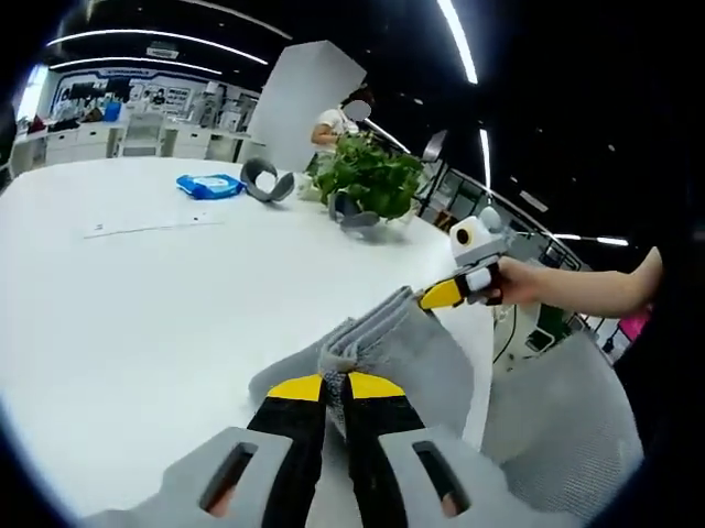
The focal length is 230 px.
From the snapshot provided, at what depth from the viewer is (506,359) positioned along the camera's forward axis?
6.485ft

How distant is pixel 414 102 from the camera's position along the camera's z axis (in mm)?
3504

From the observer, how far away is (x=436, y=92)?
2.813 m

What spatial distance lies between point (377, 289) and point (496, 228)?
244mm

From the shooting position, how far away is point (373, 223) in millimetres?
658

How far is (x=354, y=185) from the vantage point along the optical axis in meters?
0.679

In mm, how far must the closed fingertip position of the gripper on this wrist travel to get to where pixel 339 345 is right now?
10

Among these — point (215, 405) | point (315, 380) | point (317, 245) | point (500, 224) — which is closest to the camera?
point (315, 380)

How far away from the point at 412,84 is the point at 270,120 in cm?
240.0

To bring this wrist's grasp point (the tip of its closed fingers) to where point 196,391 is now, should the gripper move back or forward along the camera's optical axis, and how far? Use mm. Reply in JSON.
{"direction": "forward", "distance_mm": 22}

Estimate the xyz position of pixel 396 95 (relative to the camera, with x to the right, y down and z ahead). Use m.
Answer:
(0.971, -3.323, 3.515)

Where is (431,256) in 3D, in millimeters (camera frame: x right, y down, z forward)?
(326, -41, 847)

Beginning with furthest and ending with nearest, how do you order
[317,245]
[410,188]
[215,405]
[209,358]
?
[410,188] → [317,245] → [209,358] → [215,405]

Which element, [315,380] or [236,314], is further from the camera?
[236,314]

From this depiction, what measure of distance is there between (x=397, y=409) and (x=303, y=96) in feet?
11.855

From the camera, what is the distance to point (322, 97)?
9.228 feet

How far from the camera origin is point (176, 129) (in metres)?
1.625

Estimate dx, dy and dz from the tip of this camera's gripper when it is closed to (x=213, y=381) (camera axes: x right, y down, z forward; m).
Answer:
(-0.113, 0.049, 0.038)

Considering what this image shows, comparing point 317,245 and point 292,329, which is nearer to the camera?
point 292,329

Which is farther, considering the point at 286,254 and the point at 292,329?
the point at 286,254

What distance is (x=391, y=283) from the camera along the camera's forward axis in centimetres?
49.4

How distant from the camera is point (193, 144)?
6.160 feet

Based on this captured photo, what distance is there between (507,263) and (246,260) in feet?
1.263

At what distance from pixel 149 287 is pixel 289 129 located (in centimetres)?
330.3

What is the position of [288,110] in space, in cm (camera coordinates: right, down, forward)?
(-80.4, -219.9, 265.7)

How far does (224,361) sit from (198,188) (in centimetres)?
44.2

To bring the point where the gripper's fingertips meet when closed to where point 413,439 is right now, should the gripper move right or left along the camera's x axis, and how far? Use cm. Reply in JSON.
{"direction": "right", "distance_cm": 2.3}
